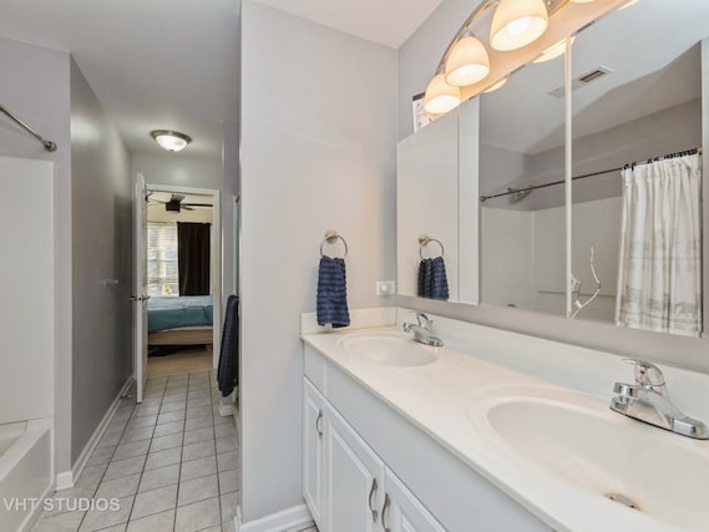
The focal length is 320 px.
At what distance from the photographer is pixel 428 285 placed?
5.16ft

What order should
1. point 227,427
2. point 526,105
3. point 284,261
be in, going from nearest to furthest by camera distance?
point 526,105, point 284,261, point 227,427

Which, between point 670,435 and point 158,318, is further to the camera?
point 158,318

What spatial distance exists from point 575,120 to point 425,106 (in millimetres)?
717

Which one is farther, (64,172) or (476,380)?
(64,172)

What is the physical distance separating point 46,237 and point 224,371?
128 centimetres

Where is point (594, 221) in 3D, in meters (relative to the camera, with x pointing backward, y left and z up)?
(-0.96, -0.69, 0.13)

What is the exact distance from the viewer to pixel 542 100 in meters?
1.11

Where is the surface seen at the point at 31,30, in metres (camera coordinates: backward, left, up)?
(-1.66, 1.74, 1.26)

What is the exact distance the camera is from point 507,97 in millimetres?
1231

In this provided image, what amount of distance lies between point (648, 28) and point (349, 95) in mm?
1176

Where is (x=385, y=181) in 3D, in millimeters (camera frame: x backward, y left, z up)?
(-1794, -168, 468)

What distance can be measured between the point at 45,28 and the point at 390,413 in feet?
8.32

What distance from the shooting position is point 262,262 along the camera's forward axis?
1476 millimetres

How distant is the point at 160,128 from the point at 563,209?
341 centimetres

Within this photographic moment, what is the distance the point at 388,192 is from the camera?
180 cm

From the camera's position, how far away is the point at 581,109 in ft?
3.25

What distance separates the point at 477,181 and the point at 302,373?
117cm

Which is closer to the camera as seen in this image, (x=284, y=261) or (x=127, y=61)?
(x=284, y=261)

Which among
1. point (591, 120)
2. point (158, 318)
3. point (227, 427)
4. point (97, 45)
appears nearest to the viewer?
point (591, 120)

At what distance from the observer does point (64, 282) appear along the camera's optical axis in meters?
1.81

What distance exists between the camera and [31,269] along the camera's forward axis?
5.62 ft

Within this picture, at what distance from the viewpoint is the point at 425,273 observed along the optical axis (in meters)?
1.59
